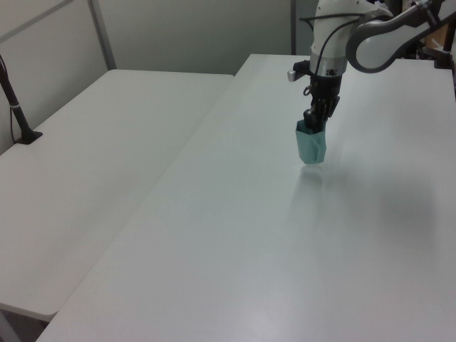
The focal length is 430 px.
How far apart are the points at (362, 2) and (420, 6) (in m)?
0.142
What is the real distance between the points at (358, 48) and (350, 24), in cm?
10.2
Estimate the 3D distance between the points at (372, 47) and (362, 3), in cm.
13.0
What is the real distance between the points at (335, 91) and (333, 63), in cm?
8.3
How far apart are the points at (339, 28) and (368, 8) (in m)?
0.072
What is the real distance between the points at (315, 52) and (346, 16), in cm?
10.5
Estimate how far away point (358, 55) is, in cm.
88.2
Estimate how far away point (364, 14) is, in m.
0.936
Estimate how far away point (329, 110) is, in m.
1.121
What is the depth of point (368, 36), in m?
0.862
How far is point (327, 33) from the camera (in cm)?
95.5
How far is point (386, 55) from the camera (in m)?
0.869
